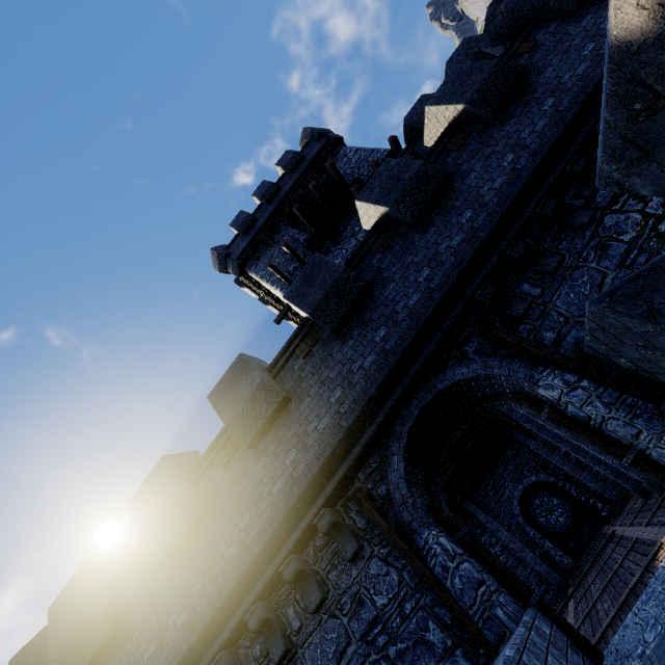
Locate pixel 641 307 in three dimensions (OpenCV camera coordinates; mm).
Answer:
(3121, -257, 3357)

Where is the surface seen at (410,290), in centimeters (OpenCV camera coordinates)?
(159, -85, 675)

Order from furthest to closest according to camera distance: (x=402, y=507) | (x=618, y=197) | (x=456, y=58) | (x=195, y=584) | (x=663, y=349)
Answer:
1. (x=456, y=58)
2. (x=195, y=584)
3. (x=618, y=197)
4. (x=402, y=507)
5. (x=663, y=349)

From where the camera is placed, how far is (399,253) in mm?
7355

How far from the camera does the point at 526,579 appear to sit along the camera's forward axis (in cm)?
1761

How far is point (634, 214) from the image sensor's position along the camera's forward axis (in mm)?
5590

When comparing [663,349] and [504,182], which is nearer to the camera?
[663,349]

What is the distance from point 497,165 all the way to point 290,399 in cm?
658

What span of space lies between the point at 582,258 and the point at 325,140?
19.1 metres

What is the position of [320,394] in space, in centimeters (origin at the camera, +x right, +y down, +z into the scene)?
(-25, 127, 682)

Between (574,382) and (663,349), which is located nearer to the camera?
(663,349)

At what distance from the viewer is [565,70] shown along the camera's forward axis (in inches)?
280

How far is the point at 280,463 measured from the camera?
6613mm

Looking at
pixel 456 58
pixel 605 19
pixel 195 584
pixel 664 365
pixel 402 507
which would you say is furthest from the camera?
pixel 456 58

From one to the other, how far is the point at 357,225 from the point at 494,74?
9.21 meters

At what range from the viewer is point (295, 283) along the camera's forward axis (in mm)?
8000

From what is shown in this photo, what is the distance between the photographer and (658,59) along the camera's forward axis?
160 cm

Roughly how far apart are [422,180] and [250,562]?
27.5 ft

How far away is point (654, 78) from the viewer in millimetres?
1673

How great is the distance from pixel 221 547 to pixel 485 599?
4.74 metres

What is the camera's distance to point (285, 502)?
618cm

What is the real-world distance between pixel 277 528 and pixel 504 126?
9.48 meters

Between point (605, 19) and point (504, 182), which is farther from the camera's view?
point (605, 19)
